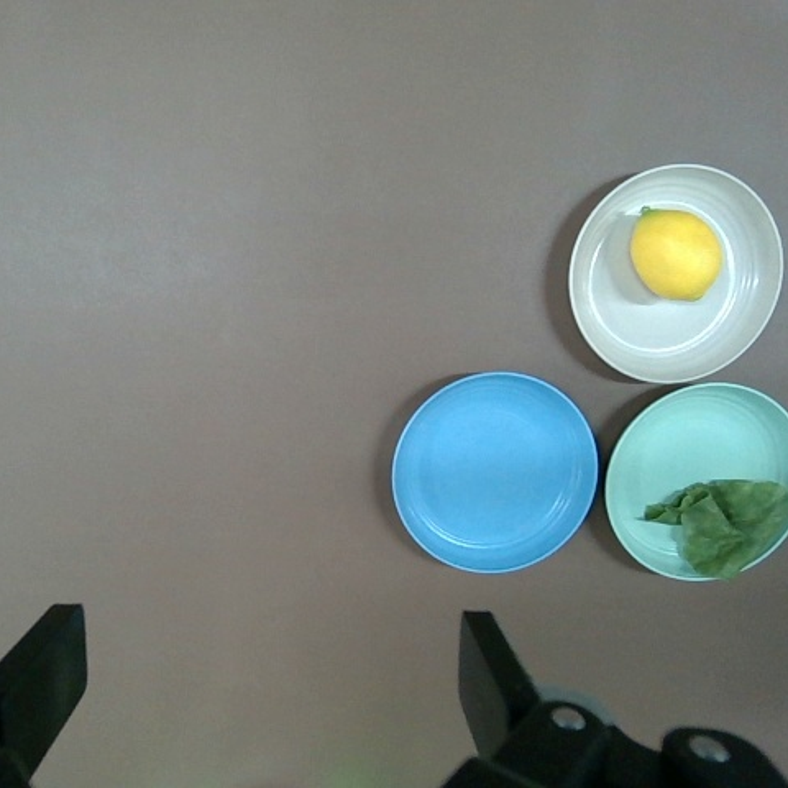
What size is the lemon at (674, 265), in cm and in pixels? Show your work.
Physical size ≈ 7.6 cm
Edges: (672, 299), (679, 211)
Size in pixels = sqrt((679 - 672)^2 + (299 - 211)^2) = 88 px
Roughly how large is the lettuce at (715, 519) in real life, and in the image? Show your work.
Physical size ≈ 10.3 cm
Edges: (679, 554), (755, 481)
Size in pixels = sqrt((755 - 679)^2 + (554 - 481)^2) = 105 px
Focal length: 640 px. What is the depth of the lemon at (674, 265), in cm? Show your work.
Distance from the camera = focal length * physical size / size in pixels = 640 * 7.6 / 88 = 55.3 cm
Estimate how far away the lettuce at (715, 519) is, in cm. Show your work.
Distance from the camera = focal length * physical size / size in pixels = 640 * 10.3 / 105 = 62.8 cm
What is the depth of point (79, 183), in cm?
58.6
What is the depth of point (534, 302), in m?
0.61
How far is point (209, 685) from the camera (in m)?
0.67
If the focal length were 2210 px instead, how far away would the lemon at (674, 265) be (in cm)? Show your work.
Distance from the camera = focal length * physical size / size in pixels = 2210 * 7.6 / 88 = 190.9 cm
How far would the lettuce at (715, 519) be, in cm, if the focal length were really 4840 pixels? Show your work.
Distance from the camera = focal length * physical size / size in pixels = 4840 * 10.3 / 105 = 474.8 cm
